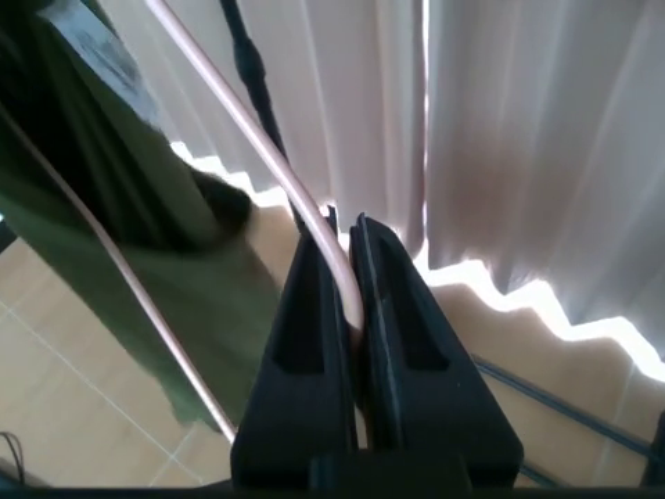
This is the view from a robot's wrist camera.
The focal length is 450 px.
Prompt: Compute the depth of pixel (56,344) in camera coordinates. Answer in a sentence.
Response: In camera coordinates, pixel (56,344) has a depth of 1278 mm.

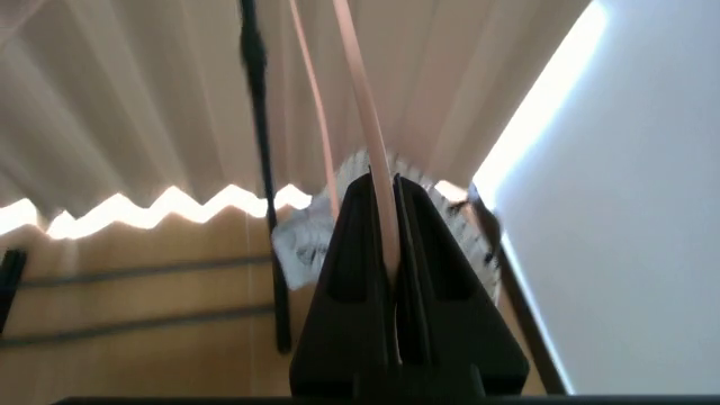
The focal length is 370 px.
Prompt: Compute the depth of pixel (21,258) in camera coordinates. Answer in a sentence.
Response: In camera coordinates, pixel (21,258) has a depth of 974 mm.

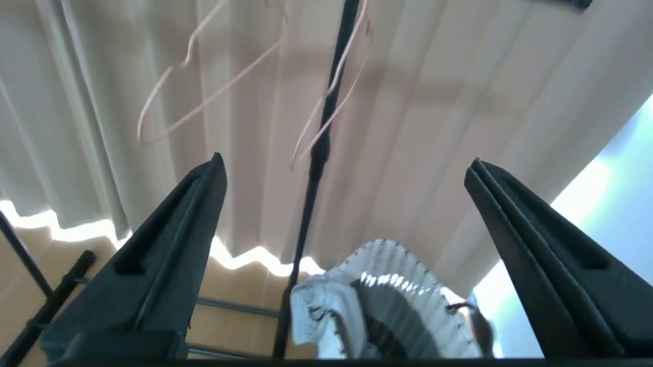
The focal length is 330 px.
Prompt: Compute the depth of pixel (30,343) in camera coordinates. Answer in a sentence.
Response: In camera coordinates, pixel (30,343) has a depth of 915 mm.

